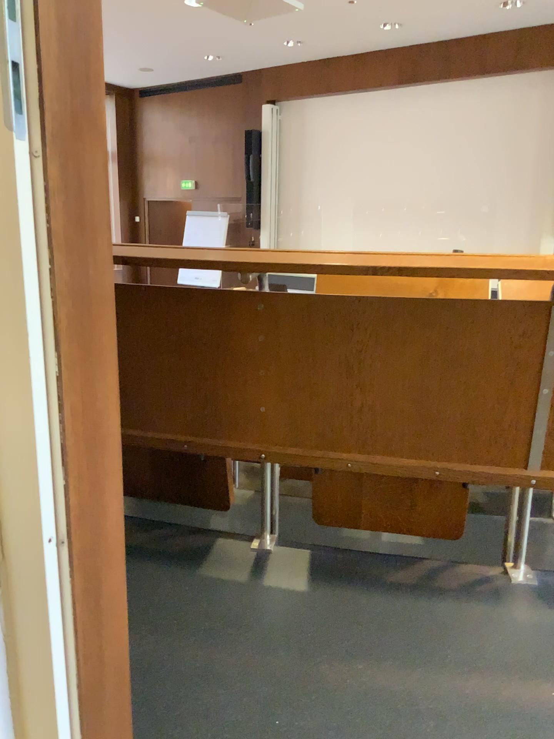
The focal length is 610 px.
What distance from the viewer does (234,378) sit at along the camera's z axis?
5.11ft

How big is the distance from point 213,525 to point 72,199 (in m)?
1.71

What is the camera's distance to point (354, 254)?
4.34ft

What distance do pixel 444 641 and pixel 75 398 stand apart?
100 cm

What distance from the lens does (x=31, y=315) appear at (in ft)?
1.89

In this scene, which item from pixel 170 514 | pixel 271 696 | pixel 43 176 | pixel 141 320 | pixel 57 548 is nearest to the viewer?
pixel 43 176

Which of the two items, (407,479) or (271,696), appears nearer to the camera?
(271,696)

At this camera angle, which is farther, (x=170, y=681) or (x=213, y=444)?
(x=213, y=444)

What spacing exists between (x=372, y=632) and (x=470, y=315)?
72cm

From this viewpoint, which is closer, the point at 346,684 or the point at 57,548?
the point at 57,548

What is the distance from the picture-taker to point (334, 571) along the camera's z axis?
1.53 m

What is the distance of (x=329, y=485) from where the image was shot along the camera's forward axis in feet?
5.51

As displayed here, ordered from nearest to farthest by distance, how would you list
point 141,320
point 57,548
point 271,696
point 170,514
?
1. point 57,548
2. point 271,696
3. point 141,320
4. point 170,514

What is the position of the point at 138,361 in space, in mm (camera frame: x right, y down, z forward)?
(-361, -1, 1614)

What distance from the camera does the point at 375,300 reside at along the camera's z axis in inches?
55.6

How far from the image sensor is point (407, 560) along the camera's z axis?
161 cm

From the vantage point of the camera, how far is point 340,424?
1523 mm

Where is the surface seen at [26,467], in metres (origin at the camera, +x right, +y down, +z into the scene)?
(-0.25, 0.10, 0.61)

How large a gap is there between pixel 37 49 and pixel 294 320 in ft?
3.19

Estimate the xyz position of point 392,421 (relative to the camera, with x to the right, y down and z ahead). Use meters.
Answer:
(0.28, 0.15, 1.49)

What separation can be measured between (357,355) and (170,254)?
0.50 meters

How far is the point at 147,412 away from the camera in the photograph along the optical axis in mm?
1653

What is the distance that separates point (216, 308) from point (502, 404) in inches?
28.2
